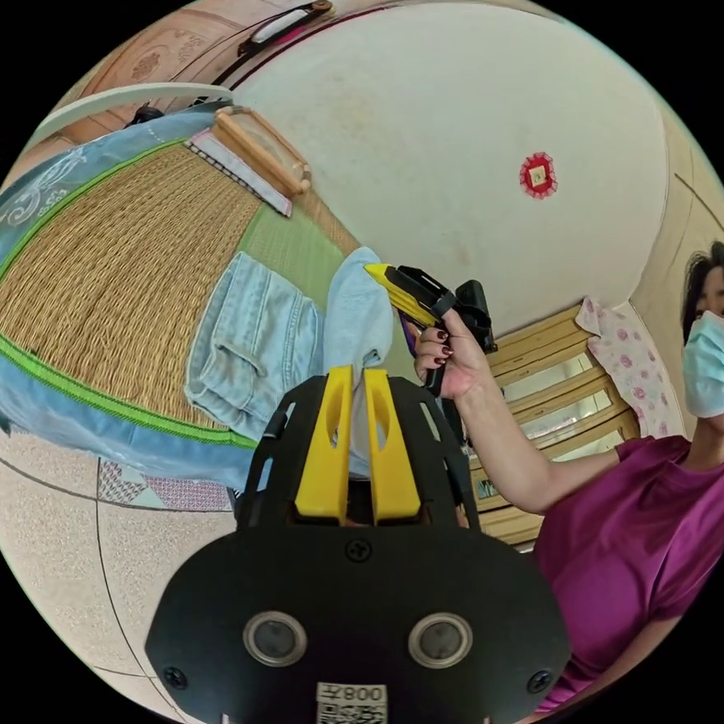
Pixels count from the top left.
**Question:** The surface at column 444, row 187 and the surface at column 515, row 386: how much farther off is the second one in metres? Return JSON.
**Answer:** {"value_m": 1.11}

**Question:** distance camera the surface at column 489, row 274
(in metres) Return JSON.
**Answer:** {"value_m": 1.66}

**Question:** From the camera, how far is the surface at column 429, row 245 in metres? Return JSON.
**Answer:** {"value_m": 1.43}

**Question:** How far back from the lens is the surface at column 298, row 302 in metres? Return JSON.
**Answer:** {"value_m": 0.57}

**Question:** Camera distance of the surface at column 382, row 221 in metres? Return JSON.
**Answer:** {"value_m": 1.26}

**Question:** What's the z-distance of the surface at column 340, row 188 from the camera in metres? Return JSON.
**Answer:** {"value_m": 1.05}

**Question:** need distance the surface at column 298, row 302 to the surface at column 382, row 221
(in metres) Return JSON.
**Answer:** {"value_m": 1.02}

